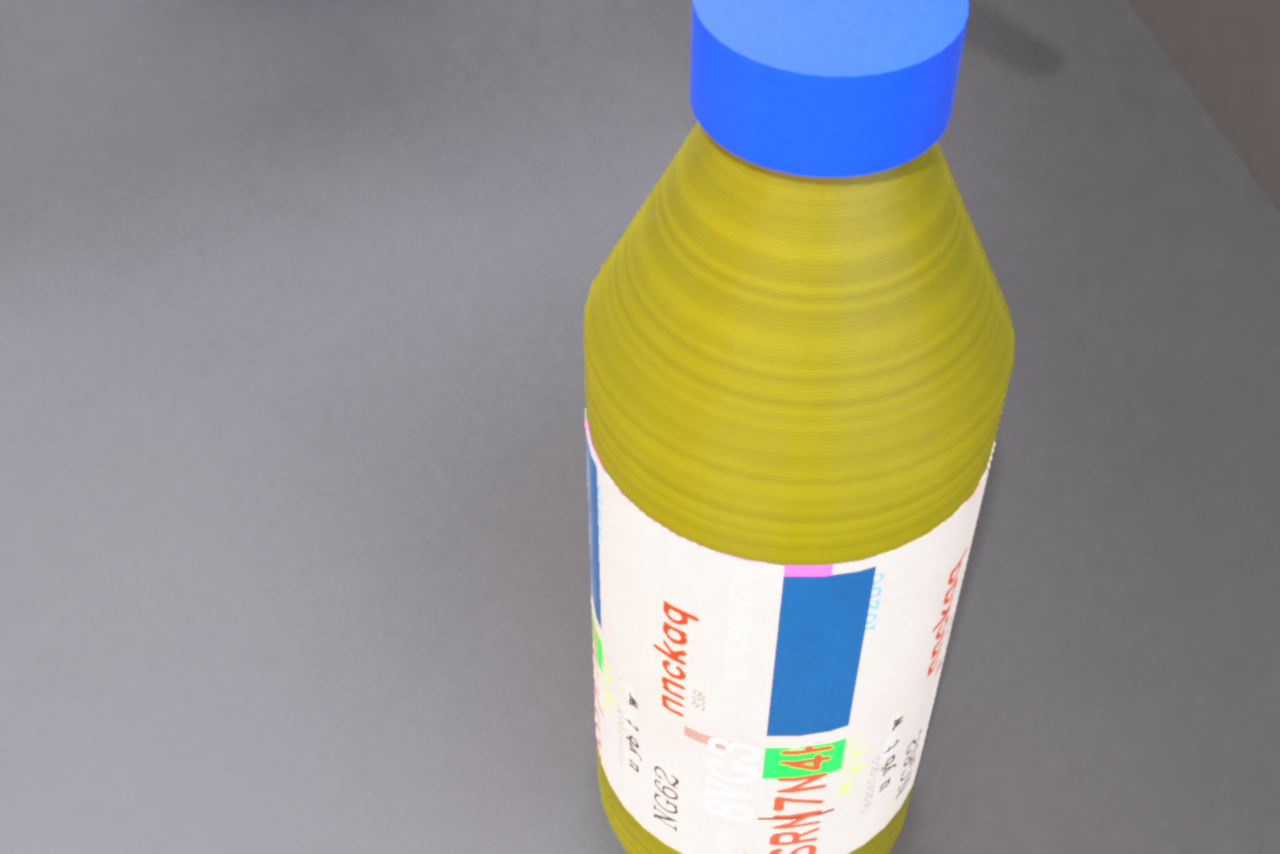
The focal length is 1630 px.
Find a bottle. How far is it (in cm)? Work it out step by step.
Pixel: (788, 435)
Endpoints: (586, 427), (997, 427)
Apparent size = 997 - 586 = 411 px
Actual size ≈ 5.3 cm
Distance = focal length · actual size / apparent size = 1630 · 5.3 / 411 = 21.0 cm
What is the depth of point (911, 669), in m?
0.234
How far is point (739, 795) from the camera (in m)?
0.247
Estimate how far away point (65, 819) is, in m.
0.287
